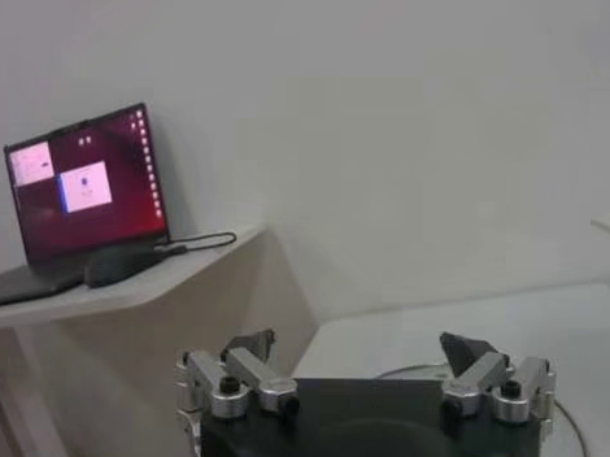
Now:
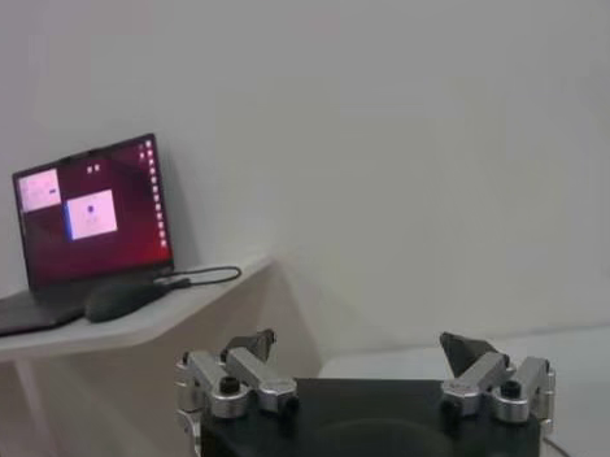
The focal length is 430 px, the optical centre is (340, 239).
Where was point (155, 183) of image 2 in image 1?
[147, 154]
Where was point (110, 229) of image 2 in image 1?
[105, 200]
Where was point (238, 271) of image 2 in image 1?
[233, 237]
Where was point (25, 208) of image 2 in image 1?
[18, 182]
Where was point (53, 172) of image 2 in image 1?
[45, 145]
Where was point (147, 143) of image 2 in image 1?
[138, 113]
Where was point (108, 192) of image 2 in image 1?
[101, 164]
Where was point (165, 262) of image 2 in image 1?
[161, 231]
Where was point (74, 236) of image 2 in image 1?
[69, 209]
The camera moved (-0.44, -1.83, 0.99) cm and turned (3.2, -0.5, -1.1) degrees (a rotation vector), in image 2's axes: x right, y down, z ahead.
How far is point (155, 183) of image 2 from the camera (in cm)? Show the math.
Match in image 1: (147, 154)
Lens distortion: small
Without the rotation = (147, 154) rotated by (-3.2, 0.5, 1.1) degrees = (155, 175)
Shift in y = 175 - 183 = -8 px, too small to triangulate
Depth by eye ≈ 82.0 cm
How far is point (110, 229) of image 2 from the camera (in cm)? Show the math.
Match in image 1: (105, 200)
Lens distortion: small
Without the rotation = (105, 200) rotated by (-3.2, 0.5, 1.1) degrees = (111, 220)
Shift in y = 220 - 229 = -9 px, too small to triangulate
Depth by eye ≈ 86.3 cm
